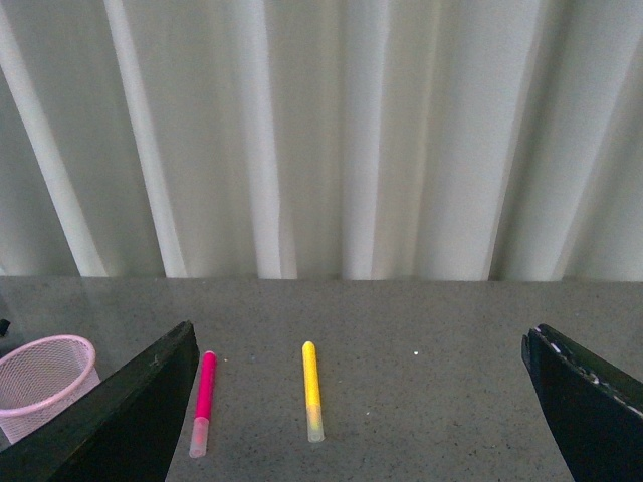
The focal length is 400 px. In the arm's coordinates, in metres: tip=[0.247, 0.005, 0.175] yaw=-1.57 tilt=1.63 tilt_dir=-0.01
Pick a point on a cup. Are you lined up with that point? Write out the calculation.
Cup: pixel (44, 381)
Going straight down, the gripper lands: below the image
Gap right in the image: about -0.285 m
Gap up in the image: about 0.206 m
Image right, in the arm's axes = (cos(yaw), sin(yaw)) = (cos(-1.57), sin(-1.57)) = (0.001, -1.000)
Image up, in the arm's axes = (-sin(yaw), cos(yaw)) = (1.000, 0.001)
Move = gap right * image right + gap up * image up = -0.285 * (0.001, -1.000) + 0.206 * (1.000, 0.001) = (0.206, 0.285) m
Goal = tip + move = (0.247, 0.005) + (0.206, 0.285) = (0.453, 0.290) m
Distance to move = sqrt(0.206^2 + 0.285^2) = 0.352 m
Lined up (within 0.02 m)? 0.352 >= 0.02, so no
